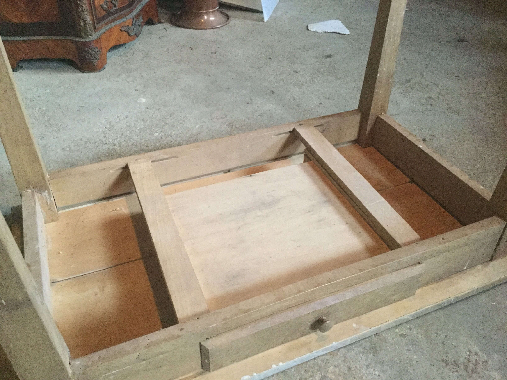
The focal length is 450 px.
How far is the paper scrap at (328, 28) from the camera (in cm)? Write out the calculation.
Opposite edges: (307, 27), (348, 30)
Physical span: about 26.0 cm
Apparent span = sqrt((348 - 307)^2 + (30 - 27)^2) = 41 px
Distance from the camera = focal length * physical span / apparent span = 450 * 26.0 / 41 = 285.4 cm
